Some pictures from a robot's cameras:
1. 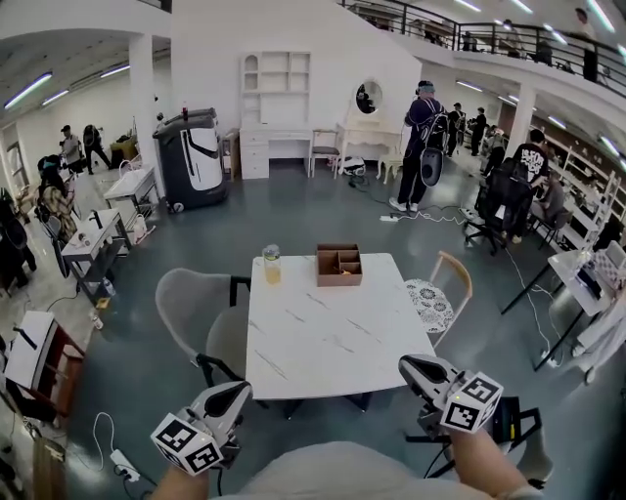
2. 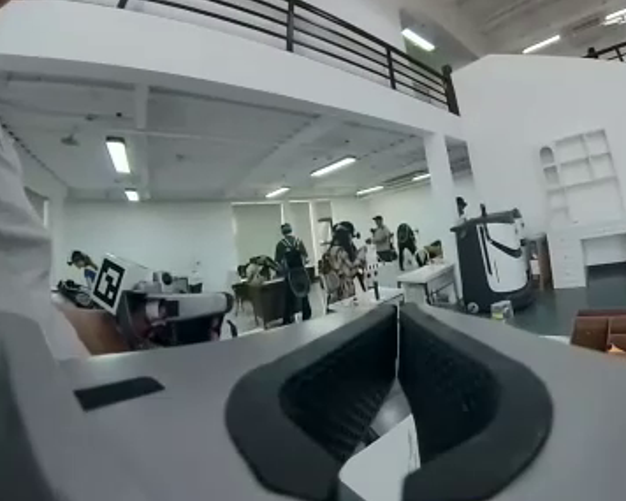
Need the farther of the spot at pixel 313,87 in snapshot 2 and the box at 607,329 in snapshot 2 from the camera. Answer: the spot at pixel 313,87 in snapshot 2
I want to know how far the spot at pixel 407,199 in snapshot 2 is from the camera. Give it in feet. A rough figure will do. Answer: 21 feet
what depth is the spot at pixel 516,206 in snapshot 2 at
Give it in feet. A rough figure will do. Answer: 10 feet
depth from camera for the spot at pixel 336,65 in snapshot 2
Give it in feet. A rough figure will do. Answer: 8 feet
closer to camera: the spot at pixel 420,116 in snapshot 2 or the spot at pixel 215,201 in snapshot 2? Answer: the spot at pixel 420,116 in snapshot 2
